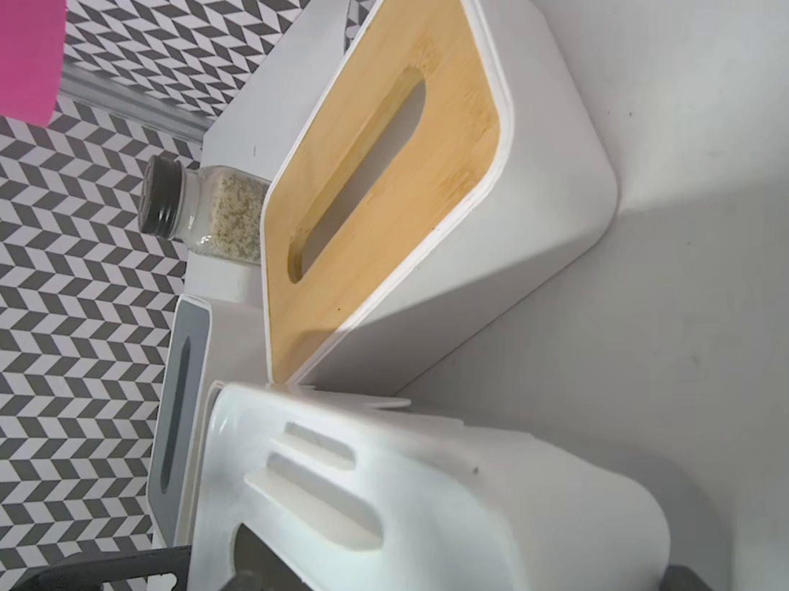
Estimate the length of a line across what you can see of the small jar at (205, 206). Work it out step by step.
Actual size ~ 4.7 cm
Opposite edges: (195, 252), (214, 167)
Size in pixels = sqrt((214 - 195)**2 + (252 - 167)**2) = 87 px
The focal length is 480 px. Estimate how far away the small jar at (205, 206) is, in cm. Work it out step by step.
Depth = focal length * actual size / size in pixels = 480 * 4.7 / 87 = 25.9 cm
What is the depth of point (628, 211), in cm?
17.1
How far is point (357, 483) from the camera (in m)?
0.113
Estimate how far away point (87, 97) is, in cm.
64.1
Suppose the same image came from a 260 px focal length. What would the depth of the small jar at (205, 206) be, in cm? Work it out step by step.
Depth = focal length * actual size / size in pixels = 260 * 4.7 / 87 = 14.0 cm
